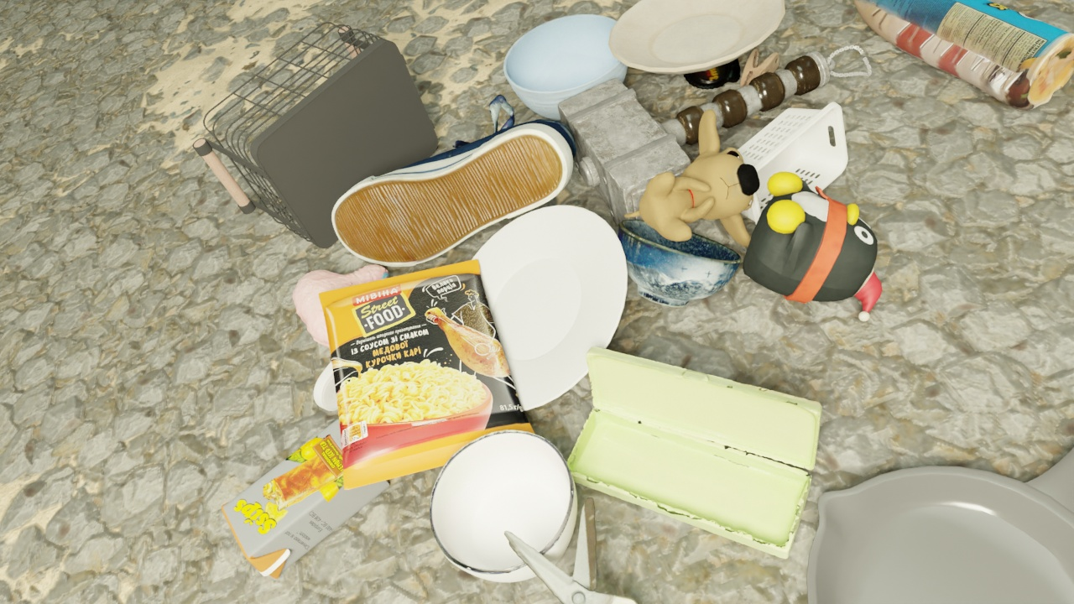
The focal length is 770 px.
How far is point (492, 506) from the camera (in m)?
0.572
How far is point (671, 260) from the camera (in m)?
0.677
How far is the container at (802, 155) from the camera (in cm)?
75.5
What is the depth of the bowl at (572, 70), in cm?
92.7
